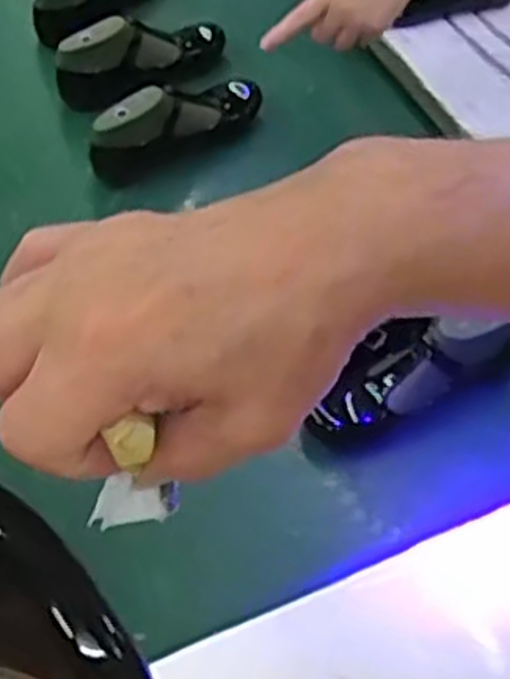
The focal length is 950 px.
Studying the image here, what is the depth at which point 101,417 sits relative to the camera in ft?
0.927

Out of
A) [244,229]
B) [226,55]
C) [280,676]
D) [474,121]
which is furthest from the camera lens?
[226,55]

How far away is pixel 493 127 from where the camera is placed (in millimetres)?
1031

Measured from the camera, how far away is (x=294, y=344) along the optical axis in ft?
0.938

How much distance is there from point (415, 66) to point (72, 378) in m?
0.886

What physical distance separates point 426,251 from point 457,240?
0.012 m

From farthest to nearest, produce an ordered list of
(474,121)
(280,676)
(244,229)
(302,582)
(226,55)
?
(226,55) > (474,121) > (302,582) > (280,676) > (244,229)

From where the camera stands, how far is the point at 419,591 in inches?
28.19

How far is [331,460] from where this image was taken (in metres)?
0.836

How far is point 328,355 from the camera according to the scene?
29.5 cm

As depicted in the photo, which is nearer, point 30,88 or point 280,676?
point 280,676

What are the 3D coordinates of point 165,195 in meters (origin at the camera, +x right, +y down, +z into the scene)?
(-0.102, -0.165, 1.080)

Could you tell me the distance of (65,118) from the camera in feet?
3.627

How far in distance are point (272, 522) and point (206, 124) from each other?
462 millimetres

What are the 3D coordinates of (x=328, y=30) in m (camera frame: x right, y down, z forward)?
(0.071, -0.297, 0.917)

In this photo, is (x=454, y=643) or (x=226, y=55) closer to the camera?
(x=454, y=643)

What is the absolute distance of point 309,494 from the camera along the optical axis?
817 millimetres

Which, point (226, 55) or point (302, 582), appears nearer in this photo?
point (302, 582)

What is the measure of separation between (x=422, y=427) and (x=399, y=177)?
570 millimetres

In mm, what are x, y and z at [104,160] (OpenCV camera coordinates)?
(-164, -194, 1023)

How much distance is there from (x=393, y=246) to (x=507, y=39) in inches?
35.14

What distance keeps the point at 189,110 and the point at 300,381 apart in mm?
785

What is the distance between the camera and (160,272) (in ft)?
0.930
